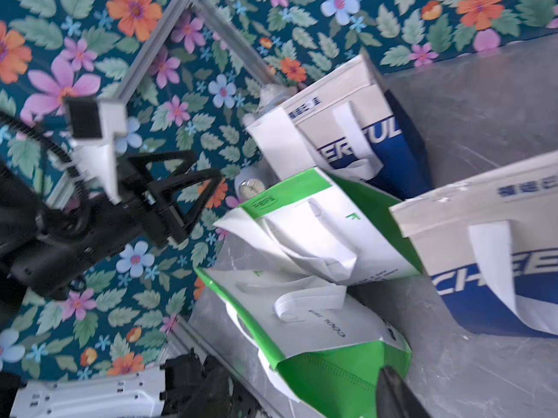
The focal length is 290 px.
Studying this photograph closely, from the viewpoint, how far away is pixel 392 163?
1.395ft

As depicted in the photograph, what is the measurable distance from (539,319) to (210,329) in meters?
0.67

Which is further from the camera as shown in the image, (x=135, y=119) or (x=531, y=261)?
(x=135, y=119)

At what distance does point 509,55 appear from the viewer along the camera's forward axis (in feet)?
1.65

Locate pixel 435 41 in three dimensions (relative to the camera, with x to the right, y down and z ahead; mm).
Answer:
(317, -316, 575)

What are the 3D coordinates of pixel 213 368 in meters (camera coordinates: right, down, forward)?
(-0.148, 0.341, 0.656)

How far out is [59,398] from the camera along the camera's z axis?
44.1 centimetres

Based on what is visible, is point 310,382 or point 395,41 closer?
point 310,382

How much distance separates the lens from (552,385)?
293mm

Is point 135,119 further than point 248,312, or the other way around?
point 135,119

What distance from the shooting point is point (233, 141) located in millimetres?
901

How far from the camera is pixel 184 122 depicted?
31.75 inches

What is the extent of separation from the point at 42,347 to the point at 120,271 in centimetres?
21.3

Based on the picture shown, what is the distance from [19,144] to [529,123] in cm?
94.4

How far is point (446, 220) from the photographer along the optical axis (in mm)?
208

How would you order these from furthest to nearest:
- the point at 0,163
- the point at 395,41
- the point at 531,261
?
the point at 395,41, the point at 0,163, the point at 531,261

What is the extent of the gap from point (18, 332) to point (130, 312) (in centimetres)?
21.6

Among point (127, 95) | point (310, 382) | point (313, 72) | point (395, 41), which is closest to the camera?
point (310, 382)

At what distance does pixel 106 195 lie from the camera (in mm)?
307

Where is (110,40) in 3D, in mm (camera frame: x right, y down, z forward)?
(-381, -356, 687)

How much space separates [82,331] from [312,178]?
0.73 metres

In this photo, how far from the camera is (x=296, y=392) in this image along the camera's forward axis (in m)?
0.26

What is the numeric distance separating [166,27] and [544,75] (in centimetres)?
78.2
